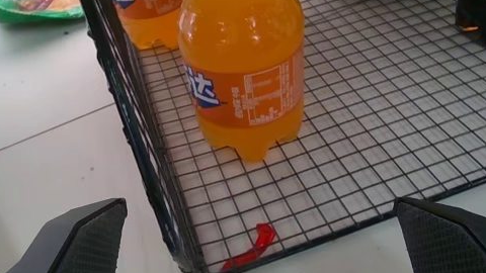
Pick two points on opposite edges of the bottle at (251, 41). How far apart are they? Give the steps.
Physical span ≈ 5.9 cm
Edge pixels: (179, 46), (303, 39)
Span in pixels = √((303 − 179)² + (46 − 39)²) = 124 px
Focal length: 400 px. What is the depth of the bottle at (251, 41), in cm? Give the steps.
Depth = focal length × physical span ÷ span in pixels = 400 × 5.9 ÷ 124 = 19.0 cm
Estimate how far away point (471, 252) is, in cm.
7.3
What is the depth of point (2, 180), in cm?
25.4
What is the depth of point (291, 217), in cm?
20.8
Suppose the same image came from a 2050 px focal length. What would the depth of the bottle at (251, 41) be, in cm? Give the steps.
Depth = focal length × physical span ÷ span in pixels = 2050 × 5.9 ÷ 124 = 97.5 cm
